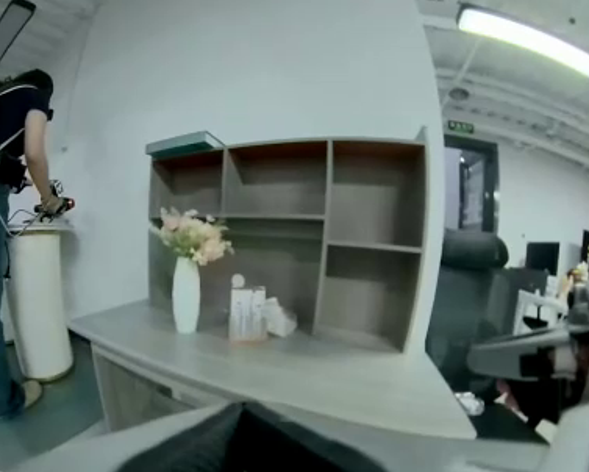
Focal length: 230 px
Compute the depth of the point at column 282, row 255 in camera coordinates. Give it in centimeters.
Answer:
78.1
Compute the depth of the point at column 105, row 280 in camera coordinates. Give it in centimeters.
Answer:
93.1
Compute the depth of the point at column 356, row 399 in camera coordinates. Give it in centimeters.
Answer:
36.0
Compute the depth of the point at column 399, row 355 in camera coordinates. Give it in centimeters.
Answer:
56.8
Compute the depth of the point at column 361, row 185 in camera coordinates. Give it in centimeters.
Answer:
74.5
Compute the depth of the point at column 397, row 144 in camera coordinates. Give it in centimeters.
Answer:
63.3
